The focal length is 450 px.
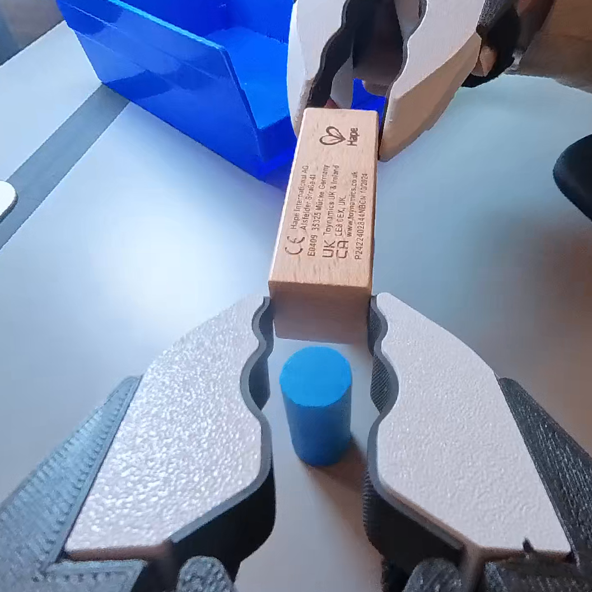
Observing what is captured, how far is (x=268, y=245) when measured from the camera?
0.325 m

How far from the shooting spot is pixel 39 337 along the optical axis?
0.287m

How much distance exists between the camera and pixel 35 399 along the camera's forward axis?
25.7cm

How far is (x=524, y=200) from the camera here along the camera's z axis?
33.2 centimetres

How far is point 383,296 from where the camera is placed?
0.122 meters

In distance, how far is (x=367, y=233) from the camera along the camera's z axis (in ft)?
0.454

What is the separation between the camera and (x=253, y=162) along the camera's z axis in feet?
1.182

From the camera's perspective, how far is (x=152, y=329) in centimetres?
28.3
